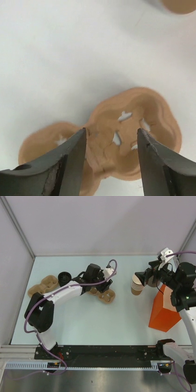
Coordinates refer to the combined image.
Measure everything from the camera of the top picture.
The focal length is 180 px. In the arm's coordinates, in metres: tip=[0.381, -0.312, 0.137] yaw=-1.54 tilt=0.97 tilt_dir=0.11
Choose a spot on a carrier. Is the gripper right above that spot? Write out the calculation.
Carrier: at (132, 134)
Going straight down, the gripper lands at: (121, 131)
Gap right in the image ≈ 0.016 m
Gap up in the image ≈ -0.005 m
Image right, in the arm's axes = (cos(yaw), sin(yaw)) = (cos(-1.54), sin(-1.54)) = (0.031, -1.000)
Image up, in the arm's axes = (-sin(yaw), cos(yaw)) = (1.000, 0.031)
Move = gap right * image right + gap up * image up = 0.016 * (0.031, -1.000) + (-0.005) * (1.000, 0.031) = (-0.005, -0.016) m
Goal = tip + move = (0.381, -0.312) + (-0.005, -0.016) = (0.376, -0.328) m
Length of the move = sqrt((-0.005)^2 + (-0.016)^2) = 0.017 m
Lined up (within 0.02 m)? 0.017 < 0.02, so yes
